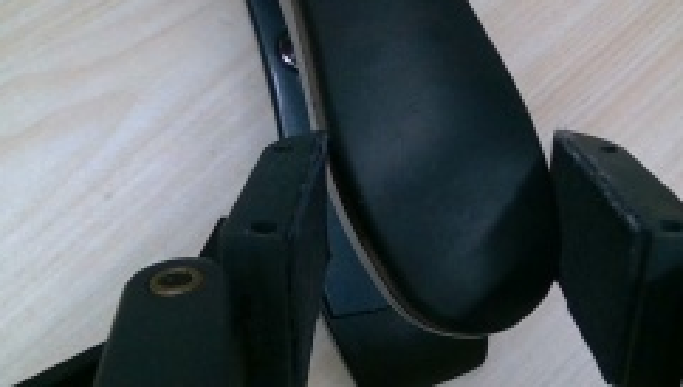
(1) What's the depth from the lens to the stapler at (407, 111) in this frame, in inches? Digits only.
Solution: 4.1
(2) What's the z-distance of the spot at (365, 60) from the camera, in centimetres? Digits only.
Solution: 11.0
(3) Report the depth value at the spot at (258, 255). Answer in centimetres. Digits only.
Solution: 7.8
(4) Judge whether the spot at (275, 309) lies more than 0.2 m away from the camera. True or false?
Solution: false
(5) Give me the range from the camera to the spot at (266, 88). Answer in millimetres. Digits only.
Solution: 205
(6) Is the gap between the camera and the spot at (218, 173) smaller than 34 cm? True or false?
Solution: true
